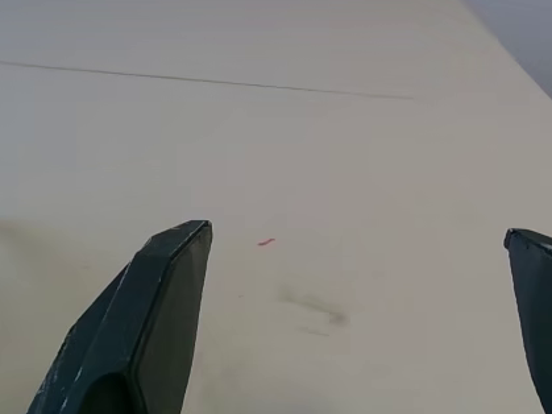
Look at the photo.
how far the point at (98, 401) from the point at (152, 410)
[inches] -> Approx. 0.5 inches
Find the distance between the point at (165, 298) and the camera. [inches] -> Approx. 3.5 inches
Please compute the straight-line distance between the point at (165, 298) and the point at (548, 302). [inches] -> Approx. 2.8 inches
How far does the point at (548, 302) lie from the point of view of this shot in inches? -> Approx. 3.8 inches
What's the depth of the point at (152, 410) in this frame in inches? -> Approx. 3.3 inches
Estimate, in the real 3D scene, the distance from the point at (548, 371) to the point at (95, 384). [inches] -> Approx. 3.1 inches
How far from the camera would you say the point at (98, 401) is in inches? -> Approx. 2.9 inches
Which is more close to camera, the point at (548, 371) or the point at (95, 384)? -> The point at (95, 384)
